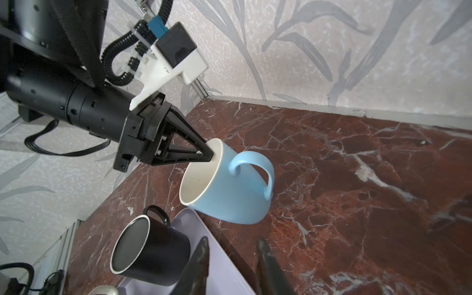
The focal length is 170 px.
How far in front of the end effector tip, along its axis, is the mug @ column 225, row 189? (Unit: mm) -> Approx. 76 millimeters.
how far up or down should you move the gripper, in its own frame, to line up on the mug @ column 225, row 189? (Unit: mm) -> Down: 26 millimeters.
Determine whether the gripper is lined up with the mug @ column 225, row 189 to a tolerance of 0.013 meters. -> No.
